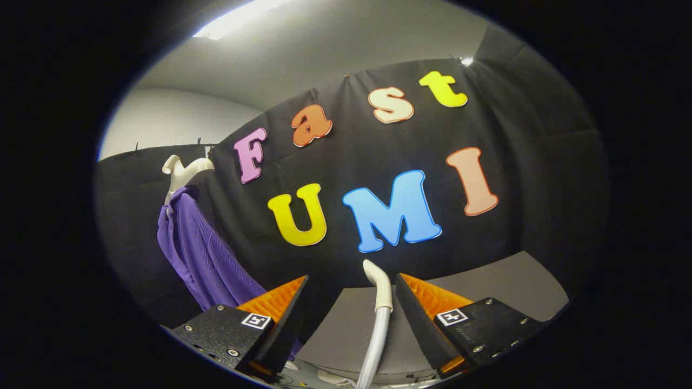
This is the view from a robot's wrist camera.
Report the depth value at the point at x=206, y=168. 26.7 cm
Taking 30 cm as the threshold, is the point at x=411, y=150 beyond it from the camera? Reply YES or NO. YES
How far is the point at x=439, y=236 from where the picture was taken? 59.7 cm
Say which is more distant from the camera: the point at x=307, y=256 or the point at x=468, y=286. the point at x=307, y=256
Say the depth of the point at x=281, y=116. 83.2 cm
